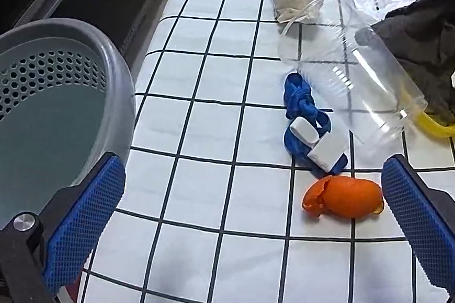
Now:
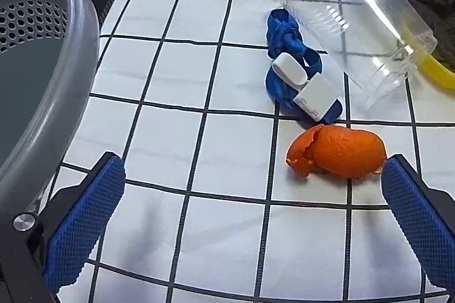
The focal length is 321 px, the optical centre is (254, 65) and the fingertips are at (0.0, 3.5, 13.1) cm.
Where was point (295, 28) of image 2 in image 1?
[308, 94]
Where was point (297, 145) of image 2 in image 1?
[311, 193]
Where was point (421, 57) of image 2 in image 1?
[415, 113]
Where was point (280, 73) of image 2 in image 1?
[296, 134]
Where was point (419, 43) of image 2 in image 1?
[413, 103]
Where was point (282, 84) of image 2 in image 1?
[298, 142]
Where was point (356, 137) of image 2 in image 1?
[359, 185]
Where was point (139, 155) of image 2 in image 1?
[178, 201]
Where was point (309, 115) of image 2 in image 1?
[320, 167]
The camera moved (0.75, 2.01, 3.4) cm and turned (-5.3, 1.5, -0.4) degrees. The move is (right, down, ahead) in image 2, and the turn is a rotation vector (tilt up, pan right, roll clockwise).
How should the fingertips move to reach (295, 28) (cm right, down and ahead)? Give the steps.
Same point in image 1: (308, 94)
Lens distortion: small
Corrected for the turn = (308, 94) rotated by (5.3, -1.5, 0.4) degrees = (299, 65)
Parallax in y = 65 − 28 = 37 px
Pixels from centre = 65 − 65 = 0 px
Depth = (focal length × move down − pixels from centre × move ahead) / parallax = (321 × 2.01 − 0 × 3.4) / 37 = (645.21 − 0) / 37 = 645.21 / 37 = 17.4 cm
Right of the camera = (x − centre x) × depth / focal length = (295 − 254) × 17.4 / 321 = 2.2 cm
Down from the camera = (y − centre y) × depth / focal length = (28 − 65) × 17.4 / 321 = -2.0 cm
From the fingertips = (right, down, depth) − fingertips = (2.2, -2.0, 17.4) − (0.0, 3.5, 13.1) = (2.2, -5.5, 4.3) cm
Between the fingers? no
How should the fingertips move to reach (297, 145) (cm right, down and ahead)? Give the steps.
Same point in image 1: (311, 193)
Lens distortion: too large to triangulate
Estimated depth ≈ 13.8 cm
Right of the camera = (x − centre x) × depth / focal length = (297 − 254) × 13.8 / 321 = 1.8 cm
Down from the camera = (y − centre y) × depth / focal length = (145 − 65) × 13.8 / 321 = 3.4 cm
From the fingertips = (right, down, depth) − fingertips = (1.8, 3.4, 13.8) − (0.0, 3.5, 13.1) = (1.8, -0.1, 0.7) cm
Between the fingers? maybe
